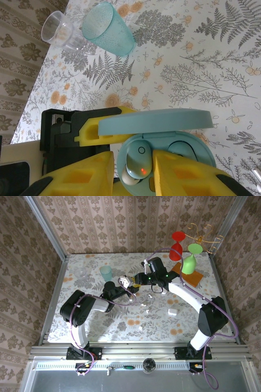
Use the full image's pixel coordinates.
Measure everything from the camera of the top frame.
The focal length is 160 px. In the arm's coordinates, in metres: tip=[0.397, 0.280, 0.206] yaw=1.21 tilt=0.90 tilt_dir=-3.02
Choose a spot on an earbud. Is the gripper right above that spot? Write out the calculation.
Earbud: pixel (137, 166)
Where the gripper would land: (134, 158)
Gap right in the picture ≈ 0.002 m
Gap up in the picture ≈ -0.005 m
Picture right, in the arm's axes = (cos(yaw), sin(yaw)) = (cos(1.21), sin(1.21)) = (0.353, 0.936)
Picture up, in the arm's axes = (-sin(yaw), cos(yaw)) = (-0.936, 0.353)
Move = gap right × picture right + gap up × picture up = 0.002 × (0.353, 0.936) + (-0.005) × (-0.936, 0.353) = (0.005, 0.000) m
Target = tip + move = (0.397, 0.280) + (0.005, 0.000) = (0.402, 0.280) m
Distance to move = √(0.005² + 0.000²) = 0.005 m
Lined up (within 0.02 m)? 0.005 < 0.02, so yes
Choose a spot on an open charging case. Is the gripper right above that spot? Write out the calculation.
Open charging case: pixel (163, 121)
Where the gripper would land: (134, 158)
Gap right in the picture ≈ 0.029 m
Gap up in the picture ≈ 0.015 m
Picture right, in the arm's axes = (cos(yaw), sin(yaw)) = (cos(1.21), sin(1.21)) = (0.353, 0.936)
Picture up, in the arm's axes = (-sin(yaw), cos(yaw)) = (-0.936, 0.353)
Move = gap right × picture right + gap up × picture up = 0.029 × (0.353, 0.936) + 0.015 × (-0.936, 0.353) = (-0.004, 0.032) m
Target = tip + move = (0.397, 0.280) + (-0.004, 0.032) = (0.393, 0.312) m
Distance to move = √((-0.004)² + 0.032²) = 0.032 m
Lined up (within 0.02 m)? 0.032 ≥ 0.02, so no
